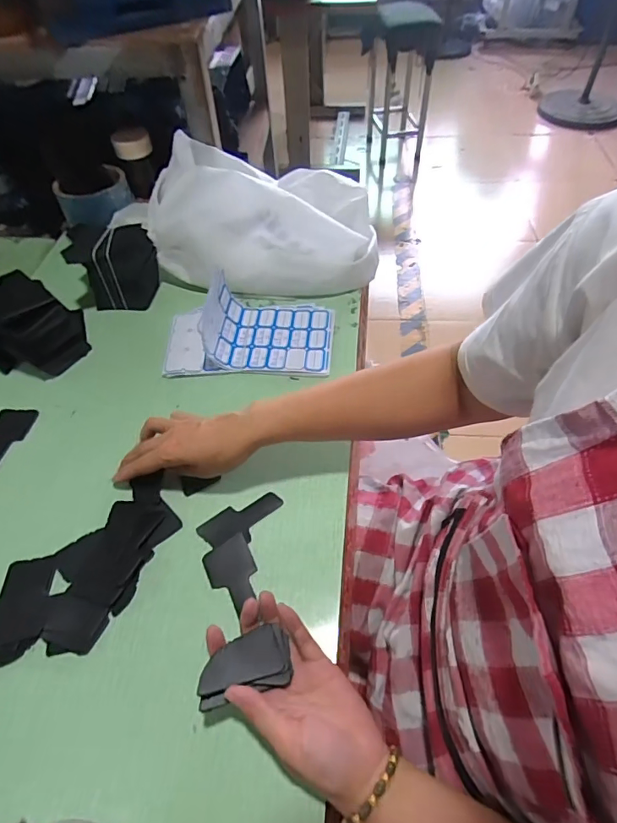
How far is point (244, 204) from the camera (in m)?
0.641
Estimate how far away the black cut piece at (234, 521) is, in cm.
48.4
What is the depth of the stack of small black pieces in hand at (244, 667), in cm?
37.2
